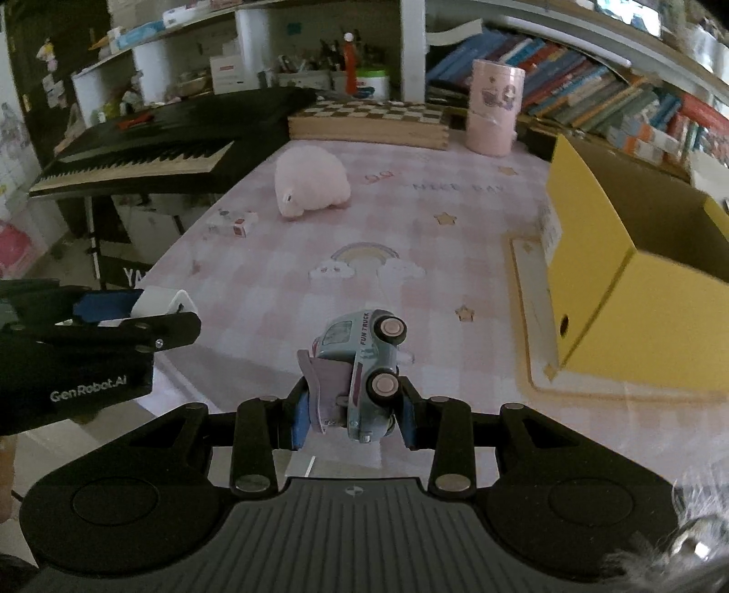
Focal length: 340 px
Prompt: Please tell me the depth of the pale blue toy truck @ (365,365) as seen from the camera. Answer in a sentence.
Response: The pale blue toy truck @ (365,365) appears at a camera distance of 12.6 cm.

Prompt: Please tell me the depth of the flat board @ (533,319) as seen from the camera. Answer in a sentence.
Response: The flat board @ (533,319) appears at a camera distance of 25.9 cm.

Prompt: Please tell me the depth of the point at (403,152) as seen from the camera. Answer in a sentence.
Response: The point at (403,152) appears at a camera distance of 50.7 cm.

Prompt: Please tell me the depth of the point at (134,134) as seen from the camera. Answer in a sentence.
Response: The point at (134,134) appears at a camera distance of 65.5 cm.

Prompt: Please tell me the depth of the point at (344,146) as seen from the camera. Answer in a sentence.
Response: The point at (344,146) appears at a camera distance of 52.8 cm.

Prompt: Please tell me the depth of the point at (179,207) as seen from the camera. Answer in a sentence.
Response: The point at (179,207) appears at a camera distance of 104.6 cm.

